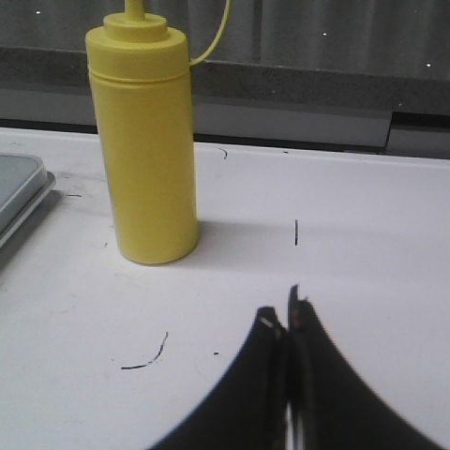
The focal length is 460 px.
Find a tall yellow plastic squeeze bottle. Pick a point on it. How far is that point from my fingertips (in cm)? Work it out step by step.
Where the fingertips would meet: pixel (289, 340), depth ≈ 11.7 cm
Tall yellow plastic squeeze bottle: pixel (140, 79), depth ≈ 27.2 cm
Ahead = object depth - fingertip depth = 27.2 - 11.7 = 15.5 cm
Right of the fingertips ≈ -8.4 cm
Down from the fingertips ≈ -11.1 cm
Total distance = sqrt(ahead^2 + right^2 + down^2) = sqrt(15.5^2 + (-8.4)^2 + (-11.1)^2) = 20.8 cm
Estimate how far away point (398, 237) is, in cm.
40.8
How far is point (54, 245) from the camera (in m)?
0.367
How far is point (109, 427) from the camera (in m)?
0.246
